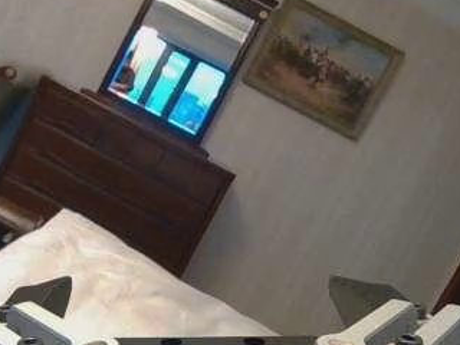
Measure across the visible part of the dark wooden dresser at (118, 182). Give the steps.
True size ≈ 109.3 cm
Edge pixels: (21, 130), (205, 228)
Size in the image = √((205 - 21)² + (228 - 130)²) = 208 px
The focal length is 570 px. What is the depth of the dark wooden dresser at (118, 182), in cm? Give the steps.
Distance from the camera = focal length · true size / size in the image = 570 · 109.3 / 208 = 299.5 cm
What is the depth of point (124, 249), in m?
1.49
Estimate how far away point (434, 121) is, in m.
3.40
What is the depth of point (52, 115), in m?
2.96
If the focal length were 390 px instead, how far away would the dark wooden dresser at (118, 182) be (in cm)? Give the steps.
Distance from the camera = focal length · true size / size in the image = 390 · 109.3 / 208 = 204.9 cm
